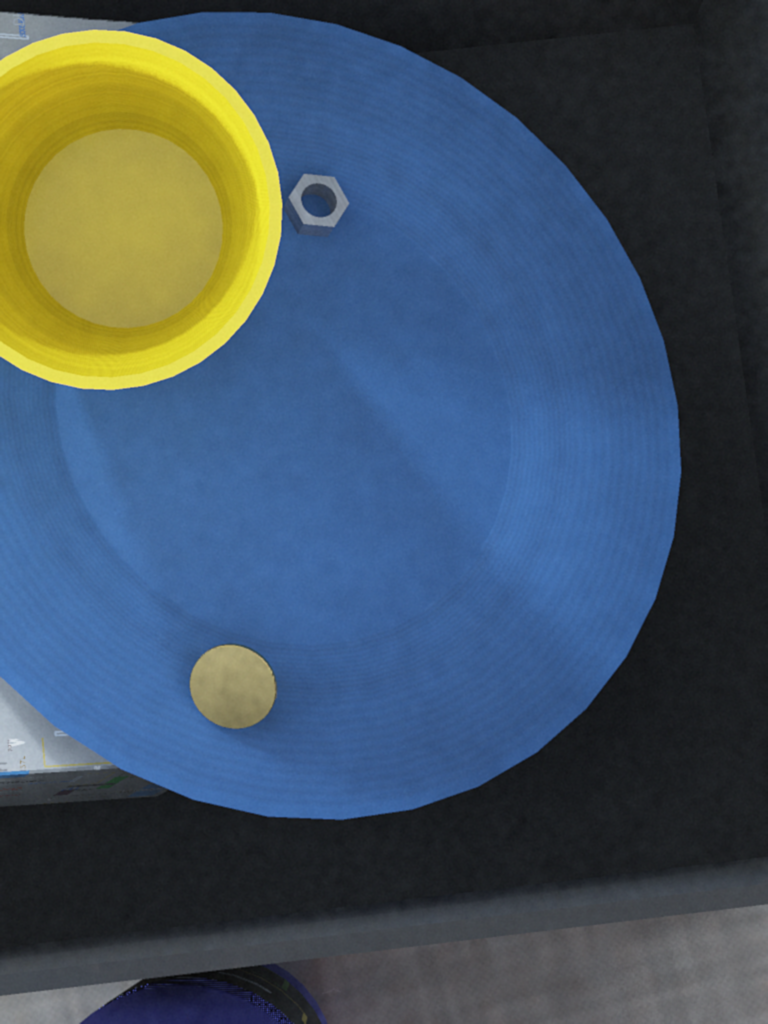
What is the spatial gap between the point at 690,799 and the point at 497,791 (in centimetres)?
6.5

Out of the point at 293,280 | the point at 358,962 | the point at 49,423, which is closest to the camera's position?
the point at 49,423

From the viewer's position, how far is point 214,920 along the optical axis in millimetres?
726

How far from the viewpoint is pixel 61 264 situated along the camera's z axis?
0.616 m

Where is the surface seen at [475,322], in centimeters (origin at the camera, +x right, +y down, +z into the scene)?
(2.8, -5.8, 67.3)

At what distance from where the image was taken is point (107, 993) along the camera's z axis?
72.5 centimetres

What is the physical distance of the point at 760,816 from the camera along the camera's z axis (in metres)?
0.734

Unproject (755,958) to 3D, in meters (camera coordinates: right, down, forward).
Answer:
(0.123, 0.148, 0.730)

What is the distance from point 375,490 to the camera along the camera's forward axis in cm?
64.6

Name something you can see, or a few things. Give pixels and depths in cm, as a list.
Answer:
- cup [127, 210]: 61.6 cm
- coin [233, 686]: 59.6 cm

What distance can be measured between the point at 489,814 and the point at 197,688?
0.553 feet

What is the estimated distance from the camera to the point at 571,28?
0.765 metres

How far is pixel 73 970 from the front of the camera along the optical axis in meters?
0.510

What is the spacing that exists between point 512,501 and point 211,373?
0.324 feet

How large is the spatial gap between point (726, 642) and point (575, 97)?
198 millimetres

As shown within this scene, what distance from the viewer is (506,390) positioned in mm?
671

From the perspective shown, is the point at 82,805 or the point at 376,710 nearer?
the point at 376,710

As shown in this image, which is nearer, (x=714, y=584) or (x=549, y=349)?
(x=549, y=349)
